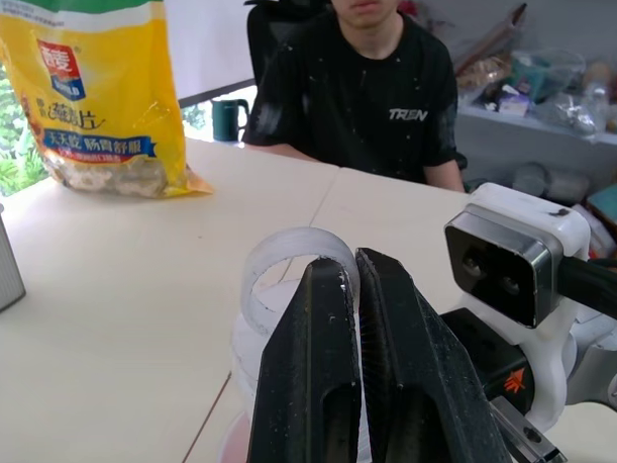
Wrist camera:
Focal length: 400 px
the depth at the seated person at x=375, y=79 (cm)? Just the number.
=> 86.9
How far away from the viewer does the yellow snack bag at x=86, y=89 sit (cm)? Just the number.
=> 40.6
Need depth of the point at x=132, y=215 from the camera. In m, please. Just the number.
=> 0.479
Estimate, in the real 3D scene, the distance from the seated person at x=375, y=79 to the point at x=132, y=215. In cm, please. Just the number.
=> 61.5
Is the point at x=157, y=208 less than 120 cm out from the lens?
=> Yes.
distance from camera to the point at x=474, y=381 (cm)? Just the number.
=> 6.3
